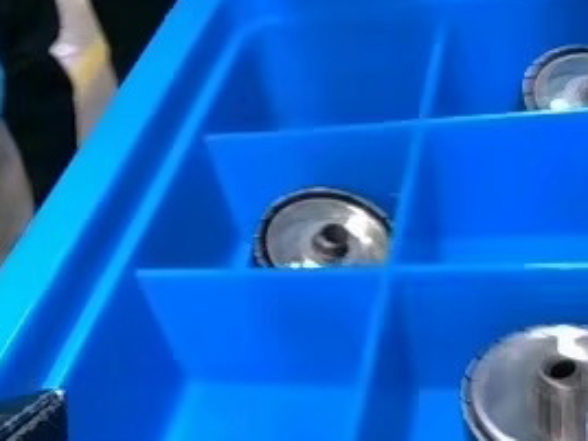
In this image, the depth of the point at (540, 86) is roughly 0.21 m.
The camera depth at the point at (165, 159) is 0.20 m.
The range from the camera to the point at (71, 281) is 0.16 m.
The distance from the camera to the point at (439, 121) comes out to 0.20 m.
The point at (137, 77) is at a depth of 0.21 m.
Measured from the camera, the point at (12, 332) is 0.15 m away.
